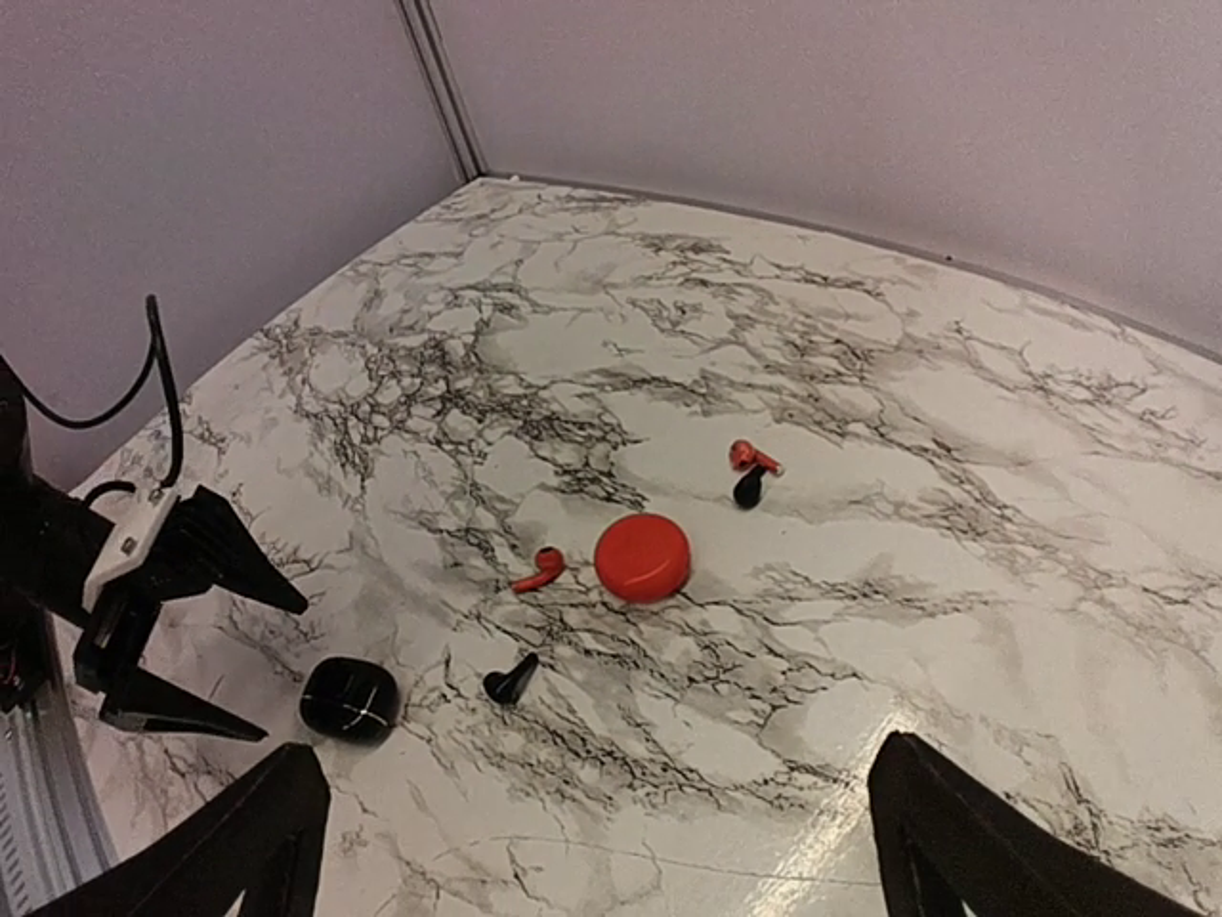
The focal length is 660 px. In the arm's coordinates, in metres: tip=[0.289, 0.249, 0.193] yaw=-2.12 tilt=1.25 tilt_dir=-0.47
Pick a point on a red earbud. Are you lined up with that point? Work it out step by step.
Red earbud: at (548, 562)
Where the gripper would land, going straight down: (702, 902)
Offset right in the picture ≈ -0.066 m
Offset up in the picture ≈ 0.177 m
Picture right, in the arm's axes = (cos(yaw), sin(yaw)) = (cos(-2.12), sin(-2.12)) = (-0.522, -0.853)
Picture up, in the arm's axes = (-sin(yaw), cos(yaw)) = (0.853, -0.522)
Move = offset right · picture right + offset up · picture up = -0.066 · (-0.522, -0.853) + 0.177 · (0.853, -0.522) = (0.185, -0.036) m
Goal = tip + move = (0.289, 0.249) + (0.185, -0.036) = (0.474, 0.213) m
Distance to move = √(0.185² + (-0.036)²) = 0.188 m
Lined up (within 0.02 m)? 0.188 ≥ 0.02, so no
